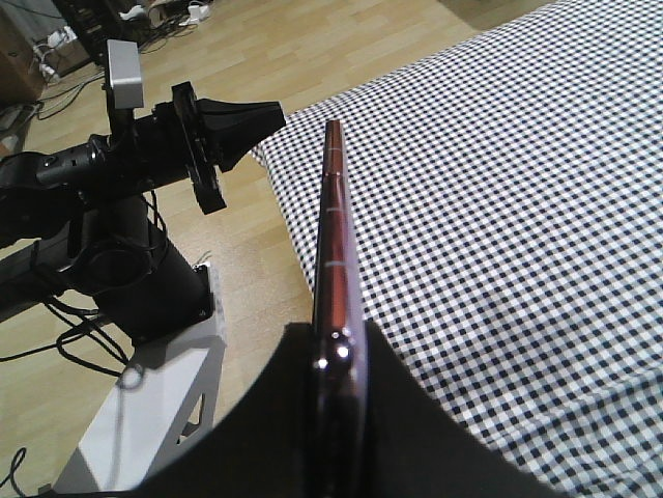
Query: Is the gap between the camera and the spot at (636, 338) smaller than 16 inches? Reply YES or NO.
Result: NO
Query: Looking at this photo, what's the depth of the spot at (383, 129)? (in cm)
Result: Roughly 113.9 centimeters
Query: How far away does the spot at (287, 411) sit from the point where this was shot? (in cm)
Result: Roughly 8.1 centimeters
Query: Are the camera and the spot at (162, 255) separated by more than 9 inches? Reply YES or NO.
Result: YES
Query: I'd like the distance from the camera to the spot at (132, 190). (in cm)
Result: Roughly 44.4 centimeters
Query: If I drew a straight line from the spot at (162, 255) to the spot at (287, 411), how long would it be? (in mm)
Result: Roughly 438 millimeters
